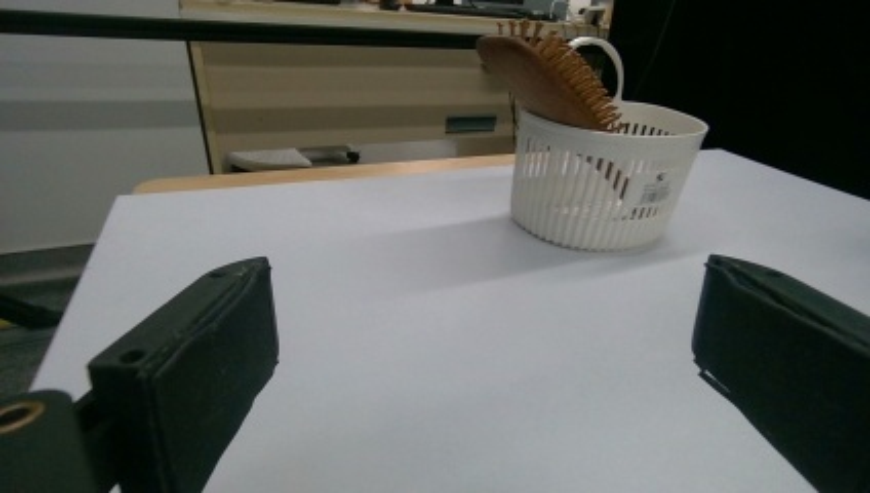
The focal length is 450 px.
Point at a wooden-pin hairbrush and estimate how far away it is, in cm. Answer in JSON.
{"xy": [550, 79], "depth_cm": 30.1}
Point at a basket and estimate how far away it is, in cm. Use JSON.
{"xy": [600, 179], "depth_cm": 33.8}
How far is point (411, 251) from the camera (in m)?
0.353
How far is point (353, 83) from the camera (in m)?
1.449
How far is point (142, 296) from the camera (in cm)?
27.9
